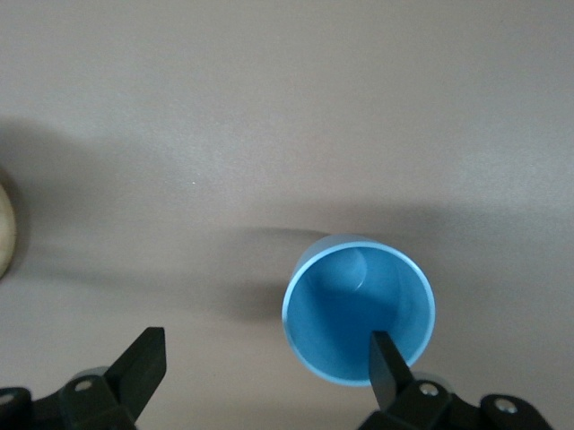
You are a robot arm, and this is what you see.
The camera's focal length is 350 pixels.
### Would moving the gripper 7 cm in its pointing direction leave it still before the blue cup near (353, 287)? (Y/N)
Y.

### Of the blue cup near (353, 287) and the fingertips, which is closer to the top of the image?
The blue cup near (353, 287).

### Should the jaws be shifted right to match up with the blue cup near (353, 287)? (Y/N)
Y.

